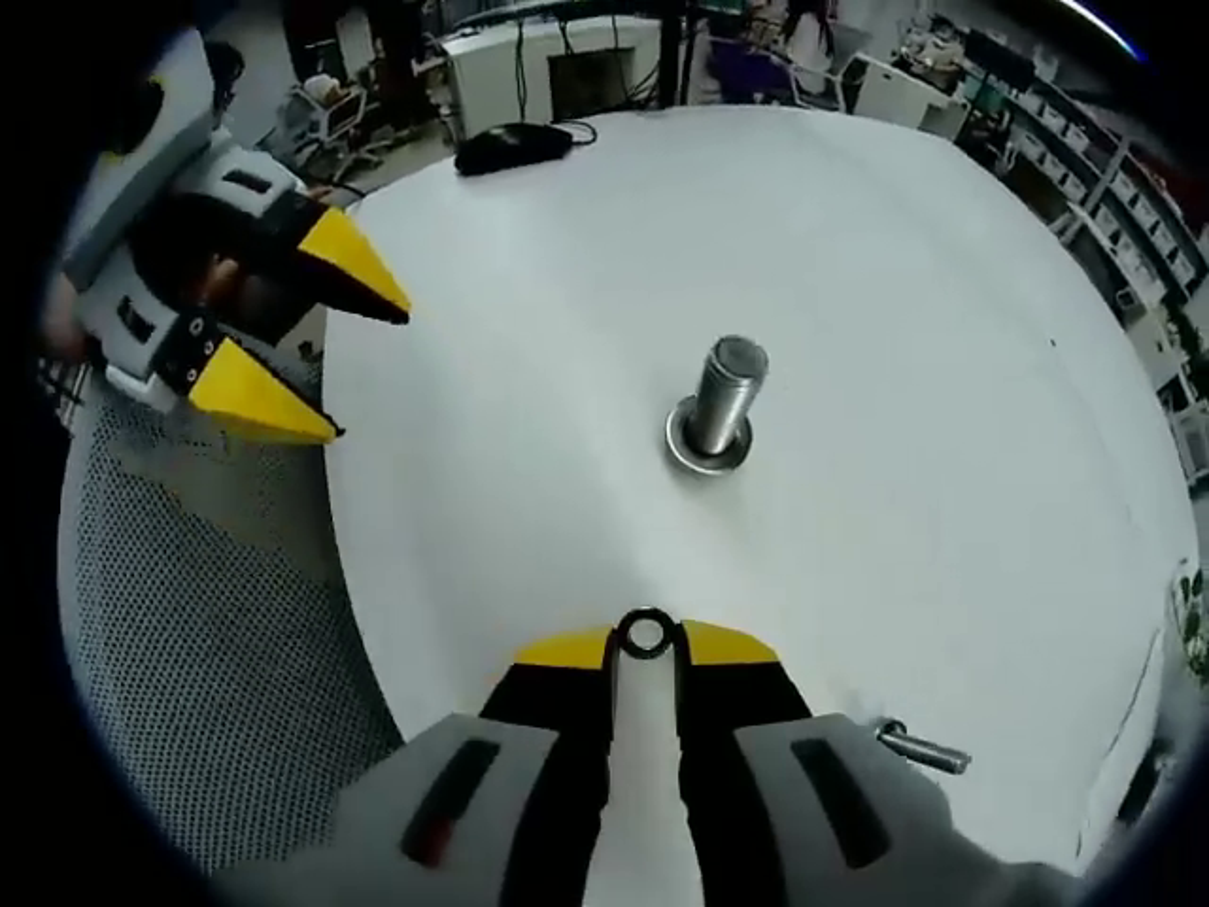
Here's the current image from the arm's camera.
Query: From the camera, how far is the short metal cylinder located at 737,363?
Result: 11.5 cm.
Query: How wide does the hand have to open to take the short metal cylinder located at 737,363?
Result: 1.8 cm.
